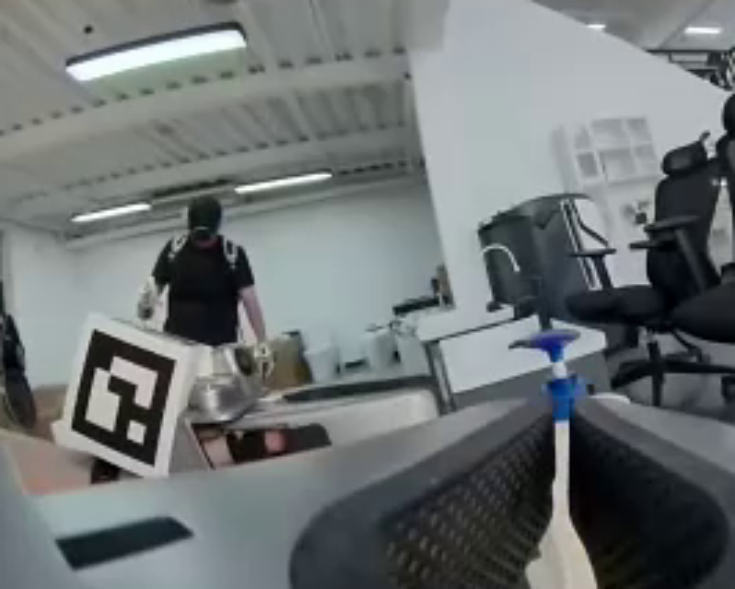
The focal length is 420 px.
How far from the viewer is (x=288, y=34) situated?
2818 millimetres

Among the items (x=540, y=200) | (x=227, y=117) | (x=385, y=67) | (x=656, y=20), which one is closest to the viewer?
(x=540, y=200)

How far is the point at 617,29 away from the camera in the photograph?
656.6 cm

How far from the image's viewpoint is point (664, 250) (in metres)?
1.178

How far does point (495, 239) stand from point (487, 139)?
136.6 cm

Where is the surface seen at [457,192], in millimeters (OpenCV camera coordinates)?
(604, -713, 2882)

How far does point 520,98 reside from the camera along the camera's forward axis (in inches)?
135.02

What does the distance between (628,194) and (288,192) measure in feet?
13.906

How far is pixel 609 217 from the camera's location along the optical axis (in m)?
3.350

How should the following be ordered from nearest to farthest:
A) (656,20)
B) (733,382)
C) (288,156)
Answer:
(733,382), (288,156), (656,20)

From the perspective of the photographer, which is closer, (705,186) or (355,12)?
(705,186)

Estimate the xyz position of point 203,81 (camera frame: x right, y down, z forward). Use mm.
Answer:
(-1488, -1642, 3409)

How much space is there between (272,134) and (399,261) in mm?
2178

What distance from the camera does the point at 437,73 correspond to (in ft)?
9.180

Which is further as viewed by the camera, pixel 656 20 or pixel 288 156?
pixel 656 20

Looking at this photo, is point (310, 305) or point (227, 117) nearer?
point (227, 117)

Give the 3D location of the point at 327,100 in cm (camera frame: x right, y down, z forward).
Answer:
(-48.4, -180.2, 393.5)

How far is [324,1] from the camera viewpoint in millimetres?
2469

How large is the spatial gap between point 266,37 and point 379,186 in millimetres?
2917

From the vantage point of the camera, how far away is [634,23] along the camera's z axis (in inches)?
242.88

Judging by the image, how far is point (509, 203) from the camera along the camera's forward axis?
349.0cm

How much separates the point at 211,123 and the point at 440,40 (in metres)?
2.584

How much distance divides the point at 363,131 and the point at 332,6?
2.174 metres
